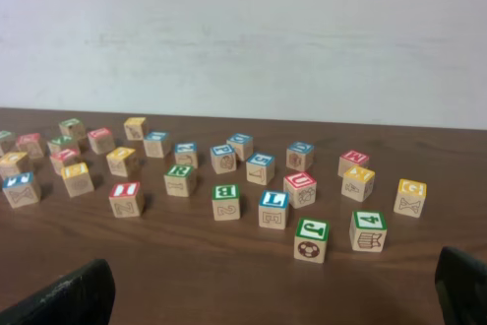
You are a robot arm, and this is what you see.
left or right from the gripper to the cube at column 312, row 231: right
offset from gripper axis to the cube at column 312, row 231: right: 0.044 m, then down: 0.117 m
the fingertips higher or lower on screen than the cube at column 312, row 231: lower
